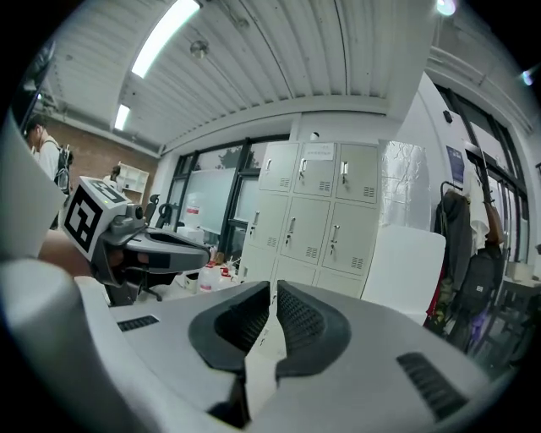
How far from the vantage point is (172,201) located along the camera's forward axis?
3.168 meters

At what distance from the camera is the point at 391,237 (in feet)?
1.882

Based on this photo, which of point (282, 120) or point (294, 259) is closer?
point (294, 259)

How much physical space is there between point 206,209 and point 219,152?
128.3cm

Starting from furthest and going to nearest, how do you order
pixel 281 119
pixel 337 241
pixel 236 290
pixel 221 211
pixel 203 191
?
pixel 203 191
pixel 221 211
pixel 281 119
pixel 337 241
pixel 236 290

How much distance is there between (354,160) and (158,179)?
16.248ft

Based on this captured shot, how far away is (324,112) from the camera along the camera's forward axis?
1368 mm

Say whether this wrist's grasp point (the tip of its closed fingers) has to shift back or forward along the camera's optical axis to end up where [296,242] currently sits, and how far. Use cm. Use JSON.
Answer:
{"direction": "forward", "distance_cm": 75.2}

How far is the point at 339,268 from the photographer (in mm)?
724

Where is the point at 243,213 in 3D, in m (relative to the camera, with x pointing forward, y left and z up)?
(2.022, 0.464, 0.072)

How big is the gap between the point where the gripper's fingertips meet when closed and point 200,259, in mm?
100

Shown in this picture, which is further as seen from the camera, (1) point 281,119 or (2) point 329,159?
(1) point 281,119

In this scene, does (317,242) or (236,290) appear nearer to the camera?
(236,290)

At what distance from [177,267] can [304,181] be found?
0.897 metres

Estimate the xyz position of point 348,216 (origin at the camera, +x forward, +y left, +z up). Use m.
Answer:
(0.741, -0.480, 0.007)

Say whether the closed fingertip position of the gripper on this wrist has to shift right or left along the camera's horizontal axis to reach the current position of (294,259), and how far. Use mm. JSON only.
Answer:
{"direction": "right", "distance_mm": 157}

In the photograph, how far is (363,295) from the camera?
0.625 meters

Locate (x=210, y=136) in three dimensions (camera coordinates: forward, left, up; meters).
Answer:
(2.268, 1.298, 1.711)

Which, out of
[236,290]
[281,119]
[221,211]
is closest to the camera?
[236,290]

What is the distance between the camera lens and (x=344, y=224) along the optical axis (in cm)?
74.7

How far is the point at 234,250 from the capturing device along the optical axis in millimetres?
2077

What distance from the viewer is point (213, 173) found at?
8.083 feet

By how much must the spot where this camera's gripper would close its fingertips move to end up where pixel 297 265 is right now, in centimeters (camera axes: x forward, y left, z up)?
(73.1, -17.3, -26.9)

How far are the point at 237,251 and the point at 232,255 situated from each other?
0.118 meters

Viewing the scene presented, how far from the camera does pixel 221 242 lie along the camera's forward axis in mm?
2018

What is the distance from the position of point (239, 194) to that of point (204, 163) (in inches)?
59.11

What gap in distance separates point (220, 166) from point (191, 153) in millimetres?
1616
